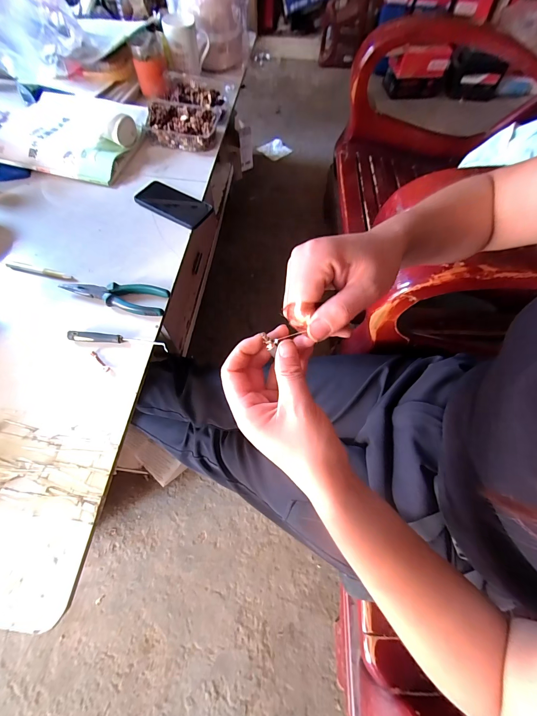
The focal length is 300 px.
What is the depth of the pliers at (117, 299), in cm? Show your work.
Opposite edges: (61, 284), (167, 299)
Physical span across the line of sight ≈ 18.3 cm
Apparent span = √((167 − 61)² + (299 − 284)²) = 107 px
Depth = focal length × physical span / apparent span = 300 × 18.3 / 107 = 51.3 cm
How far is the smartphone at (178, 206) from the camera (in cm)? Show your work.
Opposite edges: (141, 190), (205, 220)
Physical span across the line of sight ≈ 14.7 cm
Apparent span = √((205 − 141)² + (220 − 190)²) = 71 px
Depth = focal length × physical span / apparent span = 300 × 14.7 / 71 = 62.1 cm
